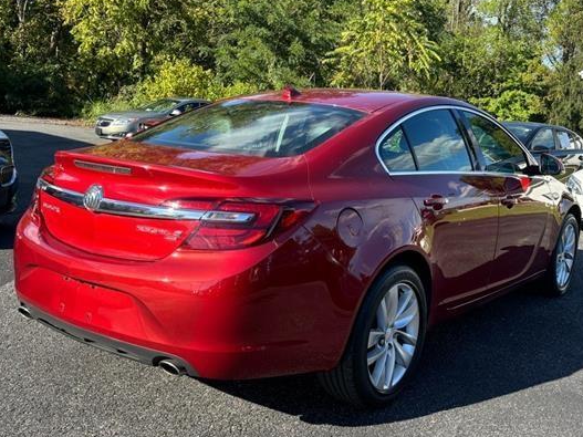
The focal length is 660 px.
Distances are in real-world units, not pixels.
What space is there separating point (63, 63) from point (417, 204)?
2701cm

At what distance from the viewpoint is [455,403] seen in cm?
348

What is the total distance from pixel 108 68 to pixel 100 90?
1.12m

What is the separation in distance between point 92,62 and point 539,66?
21862mm

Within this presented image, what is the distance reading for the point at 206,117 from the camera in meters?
3.95

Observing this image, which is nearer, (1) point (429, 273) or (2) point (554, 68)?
(1) point (429, 273)

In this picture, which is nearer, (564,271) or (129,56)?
(564,271)

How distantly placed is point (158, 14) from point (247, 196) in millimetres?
25598

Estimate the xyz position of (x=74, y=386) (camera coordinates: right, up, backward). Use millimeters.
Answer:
(-1129, -876, -3468)

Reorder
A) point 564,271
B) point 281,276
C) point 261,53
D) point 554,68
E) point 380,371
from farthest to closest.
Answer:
point 554,68 > point 261,53 > point 564,271 > point 380,371 > point 281,276

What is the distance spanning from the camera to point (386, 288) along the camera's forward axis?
3203 millimetres

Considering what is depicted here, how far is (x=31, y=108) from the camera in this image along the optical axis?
2635 centimetres

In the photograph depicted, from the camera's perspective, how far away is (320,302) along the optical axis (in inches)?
114

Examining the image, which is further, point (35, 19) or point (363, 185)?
point (35, 19)

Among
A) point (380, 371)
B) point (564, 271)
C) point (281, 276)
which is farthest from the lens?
point (564, 271)

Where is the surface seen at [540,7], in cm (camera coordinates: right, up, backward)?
(1550, 1316, -4041)

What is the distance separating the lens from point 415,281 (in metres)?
3.43

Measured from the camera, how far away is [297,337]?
9.39 ft

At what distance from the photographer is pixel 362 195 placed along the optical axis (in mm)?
3121

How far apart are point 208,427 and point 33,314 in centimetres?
101

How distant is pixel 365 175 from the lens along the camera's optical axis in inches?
127

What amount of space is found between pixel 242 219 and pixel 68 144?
14020 mm

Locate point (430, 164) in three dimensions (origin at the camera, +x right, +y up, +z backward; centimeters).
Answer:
(80, 31, -373)
